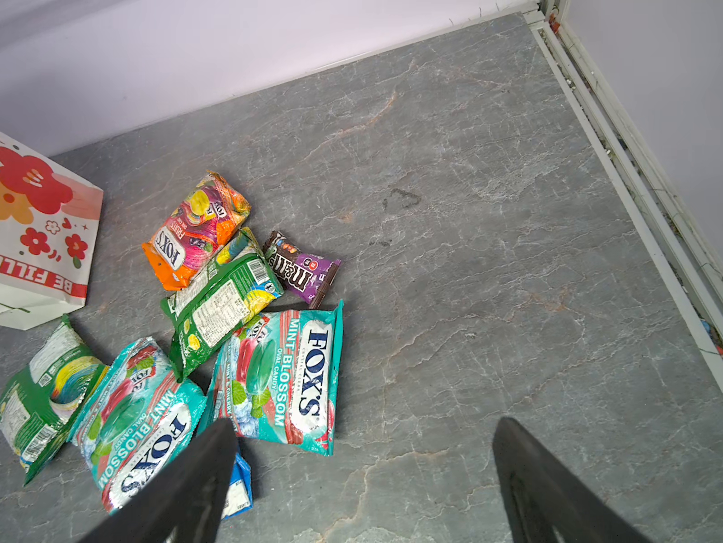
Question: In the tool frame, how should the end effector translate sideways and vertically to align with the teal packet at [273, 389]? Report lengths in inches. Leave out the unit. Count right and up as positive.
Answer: [-3.4, -5.9]

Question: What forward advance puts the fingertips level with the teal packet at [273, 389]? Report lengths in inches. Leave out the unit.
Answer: 6.0

